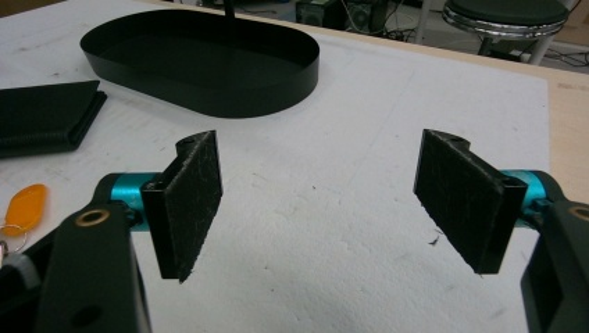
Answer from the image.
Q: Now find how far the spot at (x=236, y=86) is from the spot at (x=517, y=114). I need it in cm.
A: 27cm
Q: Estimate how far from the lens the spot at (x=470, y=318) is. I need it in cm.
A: 15cm
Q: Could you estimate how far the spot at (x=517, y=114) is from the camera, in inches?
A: 11in
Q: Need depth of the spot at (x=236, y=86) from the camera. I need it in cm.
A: 31cm
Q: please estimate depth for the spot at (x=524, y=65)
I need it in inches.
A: 13in
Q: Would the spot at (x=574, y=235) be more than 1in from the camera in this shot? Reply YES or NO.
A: YES
